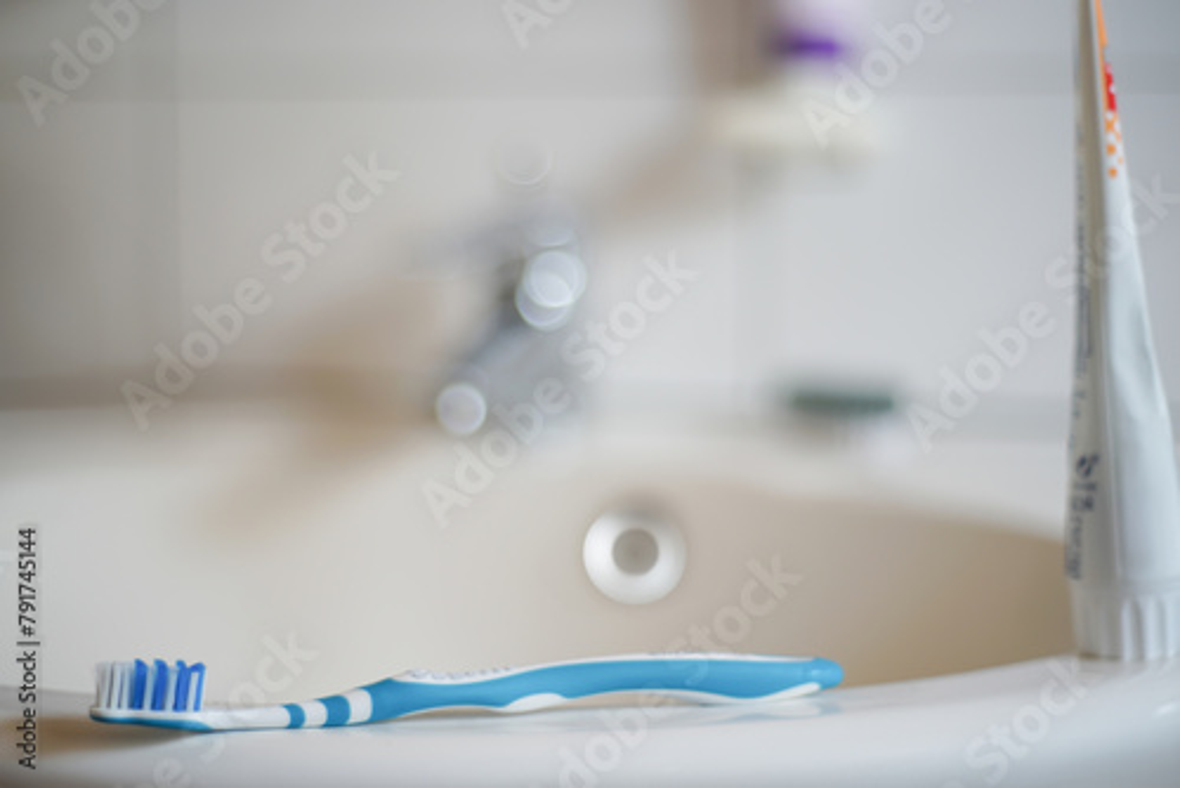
Does the round drain opening surpass 2 cm in width? yep
wondering how long the blue toothbrush at (459, 690) is 19.6 cm
Looking at the picture, what's the actual width of the toothbrush head? 1.3 cm
Which is the far one, the chrome faucet or the blue toothbrush at (459, 690)? the chrome faucet
Okay, and how long is the toothbrush head? 2.7 cm
Which of the round drain opening or the toothbrush head is the shorter distance from the camera? the toothbrush head
